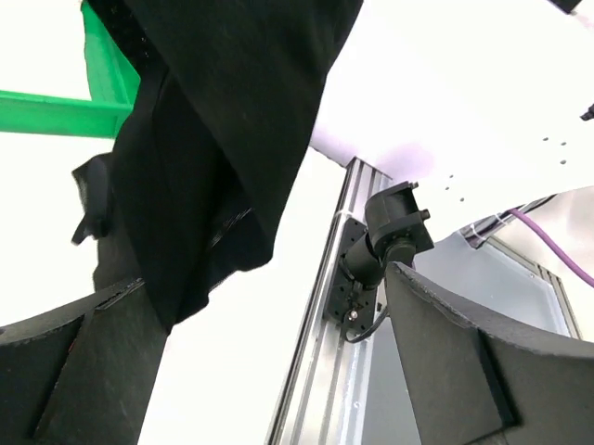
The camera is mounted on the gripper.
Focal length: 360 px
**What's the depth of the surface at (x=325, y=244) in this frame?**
Approximately 55.0 cm.

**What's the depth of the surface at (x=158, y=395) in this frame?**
Approximately 32.4 cm.

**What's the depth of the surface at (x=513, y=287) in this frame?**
Approximately 73.4 cm.

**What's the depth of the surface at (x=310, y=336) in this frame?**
Approximately 43.5 cm.

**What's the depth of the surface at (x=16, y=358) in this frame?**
Approximately 6.4 cm.

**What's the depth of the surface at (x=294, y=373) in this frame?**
Approximately 39.9 cm.

